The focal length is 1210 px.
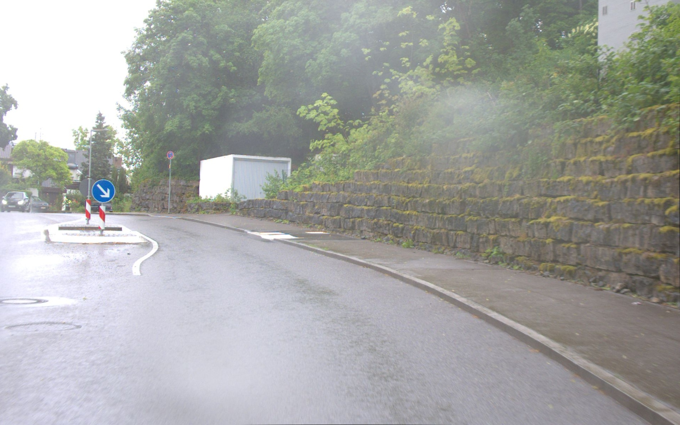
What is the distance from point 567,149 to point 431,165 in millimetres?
9576

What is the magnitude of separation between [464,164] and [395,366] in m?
18.0

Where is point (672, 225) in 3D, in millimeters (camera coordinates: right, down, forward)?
(4448, 229, 16144)

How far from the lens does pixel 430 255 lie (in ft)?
89.9

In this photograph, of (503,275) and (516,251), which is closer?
(503,275)

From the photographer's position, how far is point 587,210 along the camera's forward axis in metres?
19.7

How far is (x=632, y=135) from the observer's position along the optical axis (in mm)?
19245

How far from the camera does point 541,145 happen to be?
75.9 feet

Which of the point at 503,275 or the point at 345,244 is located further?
the point at 345,244

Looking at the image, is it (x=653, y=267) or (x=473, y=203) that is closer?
(x=653, y=267)

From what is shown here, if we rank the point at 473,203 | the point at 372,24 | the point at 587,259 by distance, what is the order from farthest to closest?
1. the point at 372,24
2. the point at 473,203
3. the point at 587,259

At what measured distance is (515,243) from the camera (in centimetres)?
2350

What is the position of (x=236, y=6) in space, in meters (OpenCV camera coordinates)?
(-5.53, -10.92, 65.99)

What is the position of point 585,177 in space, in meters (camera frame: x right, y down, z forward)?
(4.28, -0.52, 20.94)

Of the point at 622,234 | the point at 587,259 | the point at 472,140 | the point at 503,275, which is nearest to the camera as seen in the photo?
the point at 622,234

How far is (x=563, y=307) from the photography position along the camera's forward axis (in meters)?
15.3

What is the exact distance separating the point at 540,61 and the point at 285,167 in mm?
16990

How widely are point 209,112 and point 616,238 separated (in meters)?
52.3

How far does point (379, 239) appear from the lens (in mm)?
33731

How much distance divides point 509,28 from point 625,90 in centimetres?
3262

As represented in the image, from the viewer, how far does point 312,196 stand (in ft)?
141

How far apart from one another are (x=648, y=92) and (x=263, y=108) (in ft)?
164

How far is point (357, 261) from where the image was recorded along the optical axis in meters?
25.7
